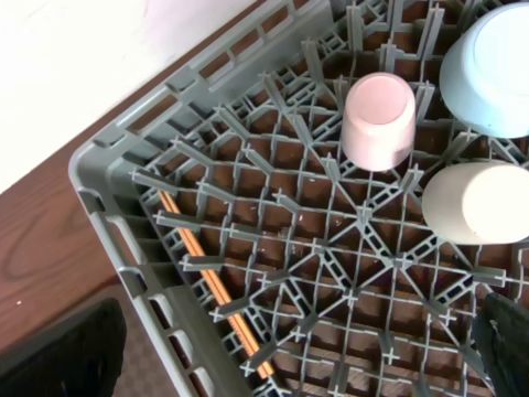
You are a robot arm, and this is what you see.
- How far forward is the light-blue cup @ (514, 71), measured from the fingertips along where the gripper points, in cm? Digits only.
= 23.8
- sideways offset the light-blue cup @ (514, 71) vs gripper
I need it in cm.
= 17.9 right
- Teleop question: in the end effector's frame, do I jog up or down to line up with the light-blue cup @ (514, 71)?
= up
